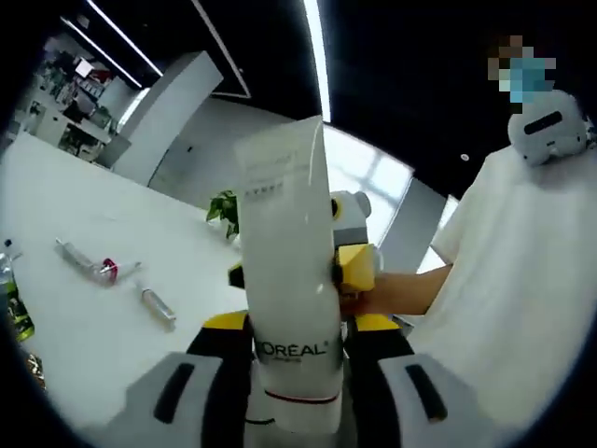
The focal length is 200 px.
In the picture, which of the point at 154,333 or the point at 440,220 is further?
the point at 440,220

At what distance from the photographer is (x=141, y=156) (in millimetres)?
2043

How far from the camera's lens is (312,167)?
0.312 ft

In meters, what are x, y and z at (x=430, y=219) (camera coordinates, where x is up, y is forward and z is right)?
(0.068, 2.410, 1.858)

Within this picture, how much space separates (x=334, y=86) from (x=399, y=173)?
1562 millimetres

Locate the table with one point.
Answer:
(84, 308)

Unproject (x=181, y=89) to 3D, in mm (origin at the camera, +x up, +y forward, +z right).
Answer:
(2022, 1999, -1802)

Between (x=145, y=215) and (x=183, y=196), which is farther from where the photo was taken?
(x=183, y=196)

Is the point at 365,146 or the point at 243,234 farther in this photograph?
the point at 365,146

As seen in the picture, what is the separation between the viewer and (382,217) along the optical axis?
2.533 metres

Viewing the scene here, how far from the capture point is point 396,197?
8.394ft

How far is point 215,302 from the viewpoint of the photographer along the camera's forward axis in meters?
0.469

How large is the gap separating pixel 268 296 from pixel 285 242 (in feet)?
0.083

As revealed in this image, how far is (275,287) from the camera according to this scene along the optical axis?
8.1 centimetres

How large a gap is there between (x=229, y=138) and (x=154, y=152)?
1338 mm

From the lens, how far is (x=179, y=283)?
0.432 meters

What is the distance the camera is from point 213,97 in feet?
10.916

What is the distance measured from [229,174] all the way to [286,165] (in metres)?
3.103
